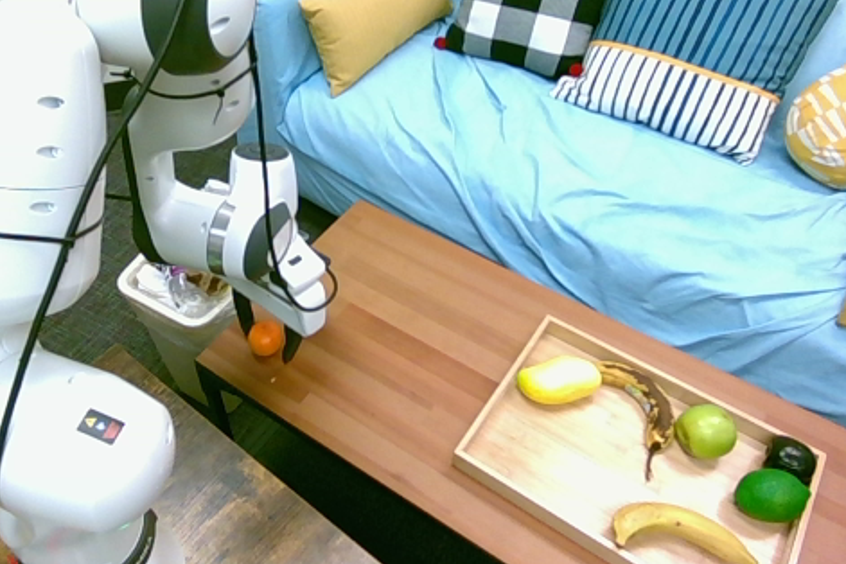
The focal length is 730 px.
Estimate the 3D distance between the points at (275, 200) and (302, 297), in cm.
15.4
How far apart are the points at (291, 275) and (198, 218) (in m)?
0.161
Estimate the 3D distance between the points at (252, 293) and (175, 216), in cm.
23.7
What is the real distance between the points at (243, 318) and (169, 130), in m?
0.480
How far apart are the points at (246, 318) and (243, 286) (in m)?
0.081
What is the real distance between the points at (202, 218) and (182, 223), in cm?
2.4
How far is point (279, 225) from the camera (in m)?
0.855
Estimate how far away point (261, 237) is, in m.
0.838
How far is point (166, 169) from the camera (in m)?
0.769
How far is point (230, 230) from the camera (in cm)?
84.1
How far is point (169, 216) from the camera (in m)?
0.841
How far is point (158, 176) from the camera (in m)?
0.776
